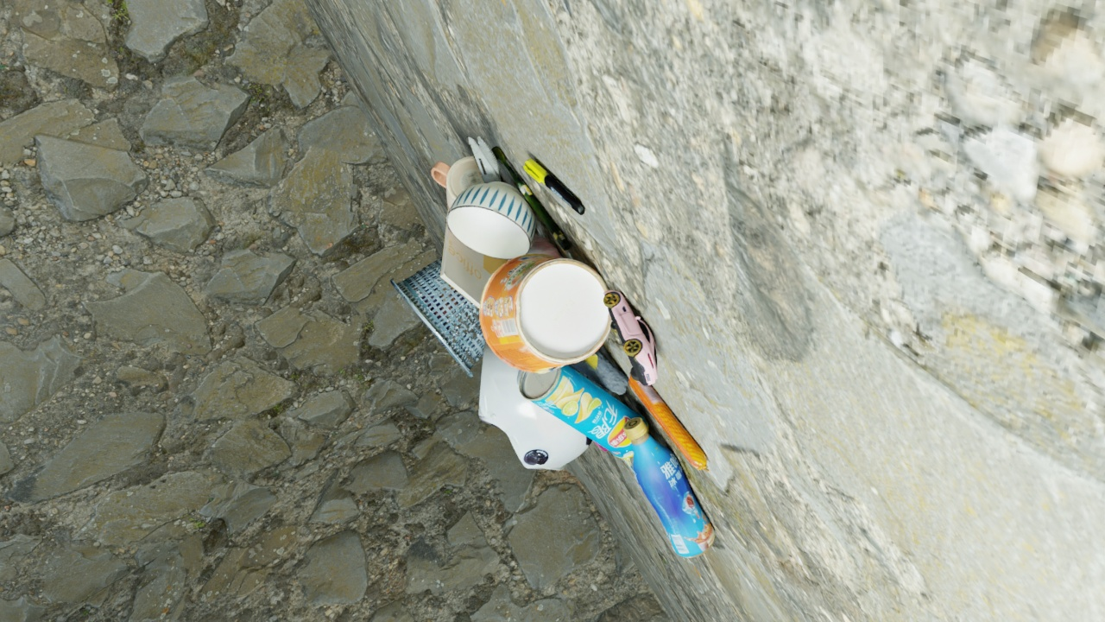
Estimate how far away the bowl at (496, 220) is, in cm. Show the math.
Edge pixels: (447, 221), (535, 222)
Physical span ≈ 11.6 cm
Apparent span = sqrt((535 - 447)^2 + (222 - 221)^2) = 88 px
Focal length ≈ 790 px
Distance = focal length * physical span / apparent span = 790 * 11.6 / 88 = 104.1 cm
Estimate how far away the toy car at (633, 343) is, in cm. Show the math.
Edge pixels: (615, 290), (651, 385)
Physical span ≈ 10.9 cm
Apparent span = sqrt((651 - 615)^2 + (385 - 290)^2) = 102 px
Distance = focal length * physical span / apparent span = 790 * 10.9 / 102 = 84.4 cm
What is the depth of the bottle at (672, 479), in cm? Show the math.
Edge pixels: (630, 418), (701, 553)
Physical span ≈ 21.4 cm
Apparent span = sqrt((701 - 630)^2 + (553 - 418)^2) = 153 px
Distance = focal length * physical span / apparent span = 790 * 21.4 / 153 = 110.5 cm
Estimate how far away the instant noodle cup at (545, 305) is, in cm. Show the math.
Edge pixels: (479, 313), (610, 313)
Physical span ≈ 15.6 cm
Apparent span = 610 - 479 = 131 px
Distance = focal length * physical span / apparent span = 790 * 15.6 / 131 = 94.1 cm
